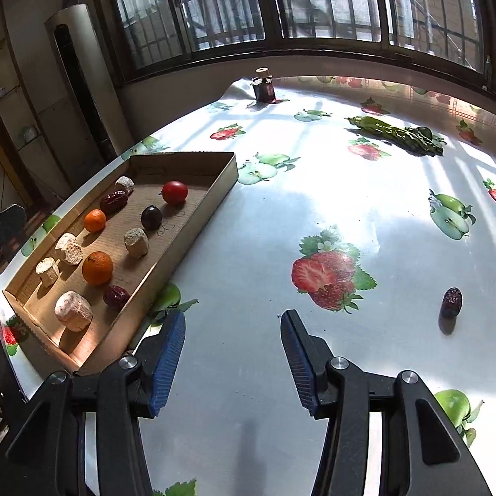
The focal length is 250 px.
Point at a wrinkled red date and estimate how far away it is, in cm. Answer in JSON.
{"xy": [115, 200], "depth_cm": 31.4}
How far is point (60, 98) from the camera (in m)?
1.29
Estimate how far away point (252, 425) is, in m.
0.13
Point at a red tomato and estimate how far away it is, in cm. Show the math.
Pixel: (173, 192)
Endpoints: (161, 192), (187, 192)
Apparent size = 187 - 161 = 26 px
Real size: about 3.2 cm
Depth = focal length * real size / apparent size = 250 * 3.2 / 26 = 30.8 cm
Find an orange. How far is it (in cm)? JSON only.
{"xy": [97, 269], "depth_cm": 21.5}
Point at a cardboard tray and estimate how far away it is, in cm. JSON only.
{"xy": [209, 174], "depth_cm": 33.1}
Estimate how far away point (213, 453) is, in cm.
11.9
